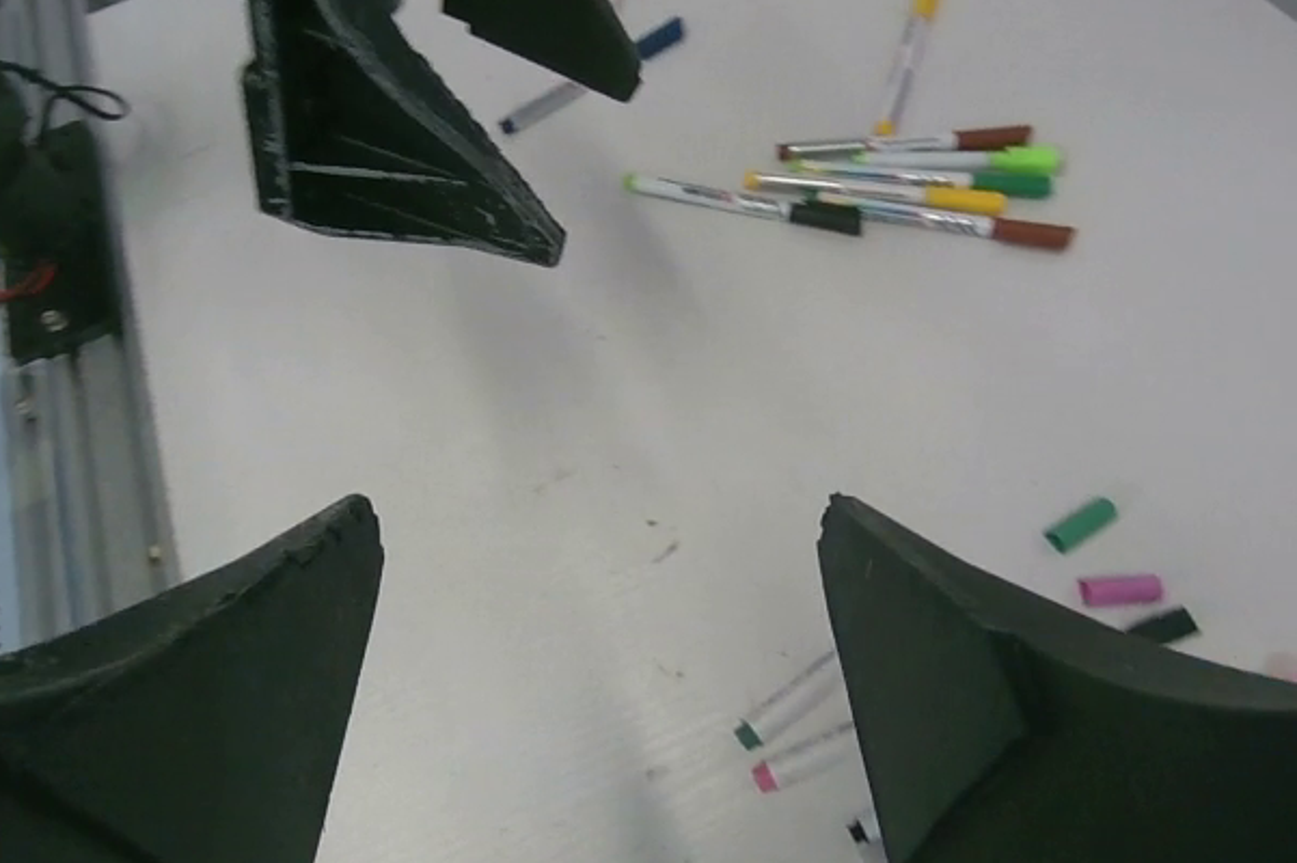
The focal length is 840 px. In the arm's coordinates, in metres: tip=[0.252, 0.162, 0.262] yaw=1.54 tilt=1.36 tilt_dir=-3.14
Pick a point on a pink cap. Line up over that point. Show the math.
Pink cap: pixel (1103, 592)
Where the gripper would land: (690, 714)
Error right in the image ≈ 0.178 m
Error up in the image ≈ 0.044 m
Image right, in the arm's axes = (cos(yaw), sin(yaw)) = (cos(1.54), sin(1.54)) = (0.031, 1.000)
Image up, in the arm's axes = (-sin(yaw), cos(yaw)) = (-1.000, 0.031)
Move = error right × image right + error up × image up = 0.178 × (0.031, 1.000) + 0.044 × (-1.000, 0.031) = (-0.038, 0.179) m
New position = tip + move = (0.252, 0.162) + (-0.038, 0.179) = (0.214, 0.341) m
Length of the move = √((-0.038)² + 0.179²) = 0.183 m
Lined up to begin with (within 0.02 m)? 0.183 ≥ 0.02, so no
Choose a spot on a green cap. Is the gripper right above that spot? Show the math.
Green cap: pixel (1021, 184)
Where the gripper would land: (690, 714)
Error right in the image ≈ 0.192 m
Error up in the image ≈ 0.269 m
Image right, in the arm's axes = (cos(yaw), sin(yaw)) = (cos(1.54), sin(1.54)) = (0.031, 1.000)
Image up, in the arm's axes = (-sin(yaw), cos(yaw)) = (-1.000, 0.031)
Move = error right × image right + error up × image up = 0.192 × (0.031, 1.000) + 0.269 × (-1.000, 0.031) = (-0.263, 0.200) m
New position = tip + move = (0.252, 0.162) + (-0.263, 0.200) = (-0.011, 0.362) m
Length of the move = √((-0.263)² + 0.200²) = 0.330 m
Lined up (within 0.02 m)? 0.330 ≥ 0.02, so no
